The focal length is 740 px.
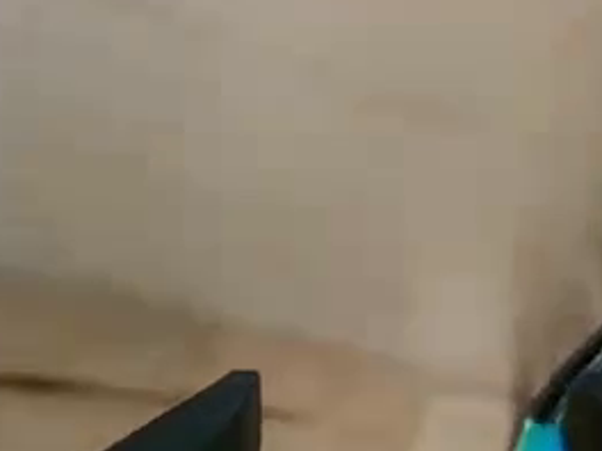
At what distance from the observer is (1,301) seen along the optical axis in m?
0.12

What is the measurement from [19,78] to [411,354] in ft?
0.26

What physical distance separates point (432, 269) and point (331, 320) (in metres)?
0.02

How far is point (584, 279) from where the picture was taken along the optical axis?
0.469ft

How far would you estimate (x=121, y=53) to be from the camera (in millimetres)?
114

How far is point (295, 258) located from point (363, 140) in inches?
0.90

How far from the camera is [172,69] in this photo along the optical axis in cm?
11.6

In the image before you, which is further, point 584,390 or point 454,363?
point 454,363

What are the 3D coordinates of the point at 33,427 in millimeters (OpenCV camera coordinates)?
(-42, 32, 119)

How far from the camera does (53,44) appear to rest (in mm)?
111

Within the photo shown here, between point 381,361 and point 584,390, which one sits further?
point 381,361

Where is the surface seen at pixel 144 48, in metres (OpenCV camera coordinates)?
(-0.023, -0.026, 0.114)

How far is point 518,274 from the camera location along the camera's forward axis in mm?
138

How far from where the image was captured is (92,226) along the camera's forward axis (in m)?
0.12

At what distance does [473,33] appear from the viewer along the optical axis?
12.8 cm

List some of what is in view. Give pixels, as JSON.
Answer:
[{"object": "iridescent fork", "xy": [596, 370]}]
